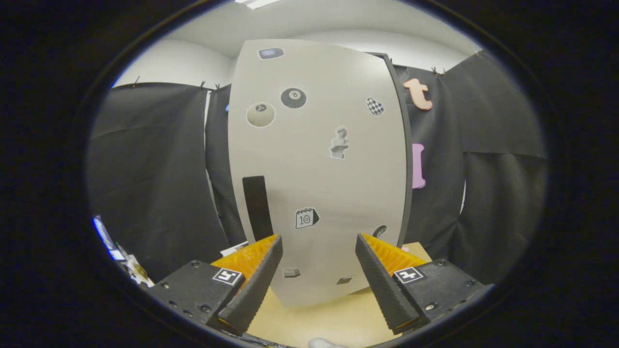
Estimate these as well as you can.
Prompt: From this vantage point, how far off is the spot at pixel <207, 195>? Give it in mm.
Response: Approximately 965 millimetres.

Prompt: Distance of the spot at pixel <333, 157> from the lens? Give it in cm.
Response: I'd estimate 26.1 centimetres.

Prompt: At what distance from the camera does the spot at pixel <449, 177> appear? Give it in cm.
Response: 78.0 centimetres from the camera.

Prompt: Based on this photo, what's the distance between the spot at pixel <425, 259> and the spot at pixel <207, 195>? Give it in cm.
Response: Around 145.7 centimetres.

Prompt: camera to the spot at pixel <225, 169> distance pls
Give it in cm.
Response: Maybe 98.8 centimetres.

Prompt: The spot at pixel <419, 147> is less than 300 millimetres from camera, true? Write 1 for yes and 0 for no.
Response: 0

